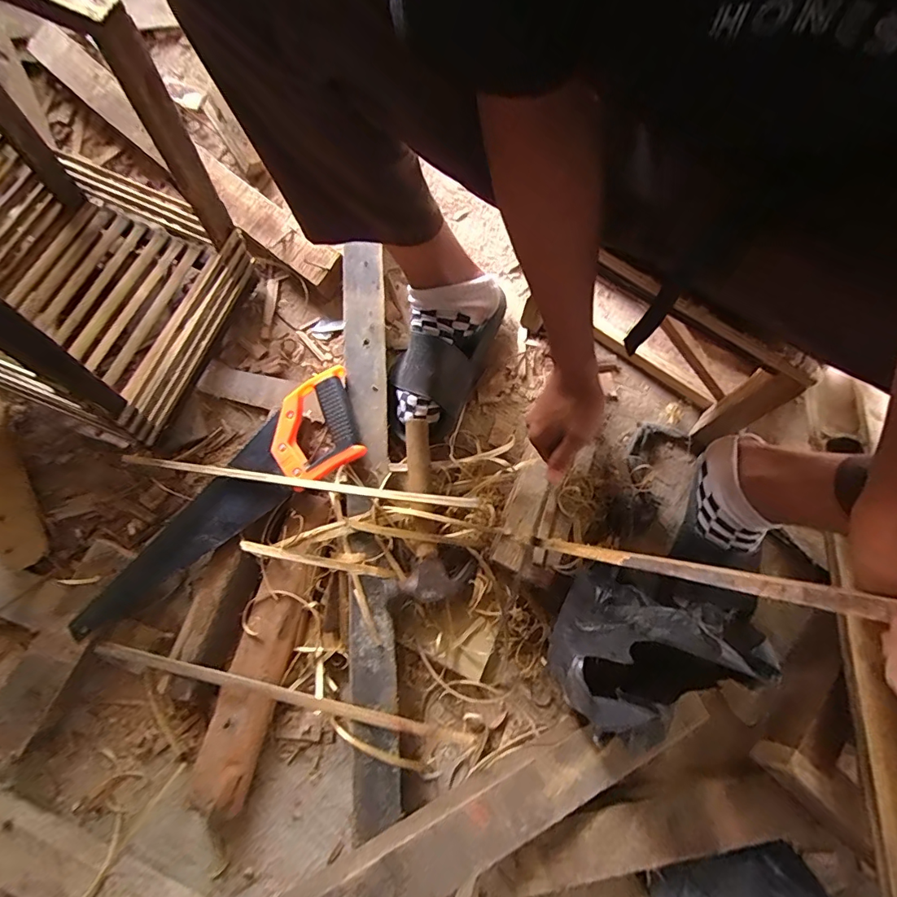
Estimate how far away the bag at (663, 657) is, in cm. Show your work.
Opposite edges: (547, 666), (780, 666)
Real span ≈ 23.8 cm
Apparent span = 780 − 547 = 233 px
Focal length ≈ 470 px
Depth = focal length × real span / apparent span = 470 × 23.8 / 233 = 48.0 cm
